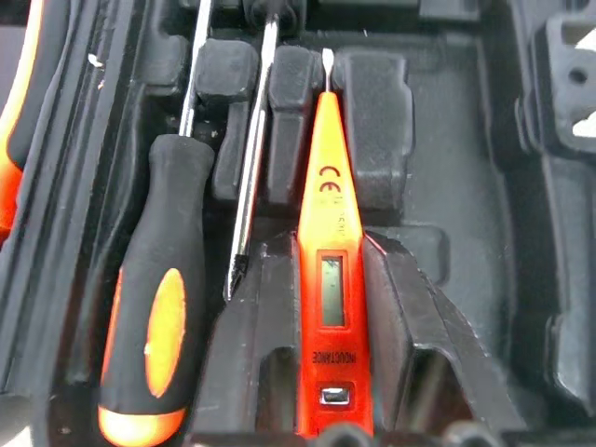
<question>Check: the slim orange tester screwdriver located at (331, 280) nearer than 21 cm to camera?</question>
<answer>yes</answer>
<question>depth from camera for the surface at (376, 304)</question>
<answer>approximately 7.7 cm</answer>
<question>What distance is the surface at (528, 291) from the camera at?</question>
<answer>approximately 9.8 cm</answer>
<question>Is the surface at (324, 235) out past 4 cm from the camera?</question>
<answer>yes</answer>
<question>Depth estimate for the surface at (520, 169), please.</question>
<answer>approximately 10.6 cm</answer>
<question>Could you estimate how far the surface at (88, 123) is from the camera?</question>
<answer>approximately 10.5 cm</answer>
